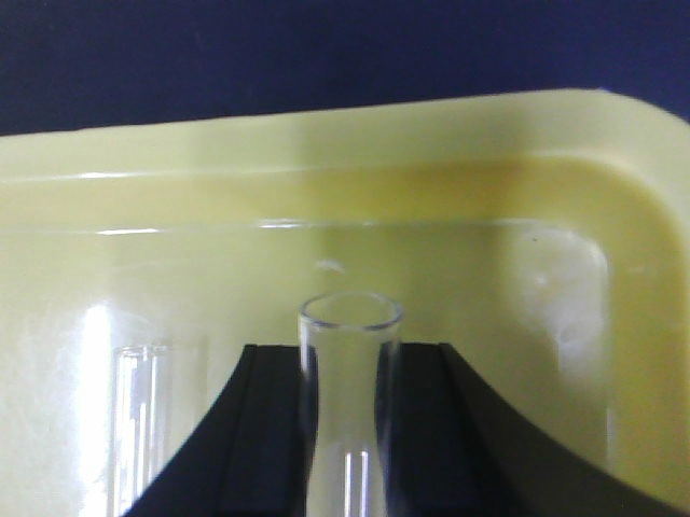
Operator: Find which of the point at (157, 134) and the point at (4, 479) lies farther from the camera.
Robot: The point at (4, 479)
Operator: Is distance camera to the point at (207, 415) smaller than 1.8 inches? Write 1 for yes and 0 for no.
Robot: 0
Operator: quick check: the point at (529, 180) or the point at (423, 54) closer to cam?
Robot: The point at (529, 180)
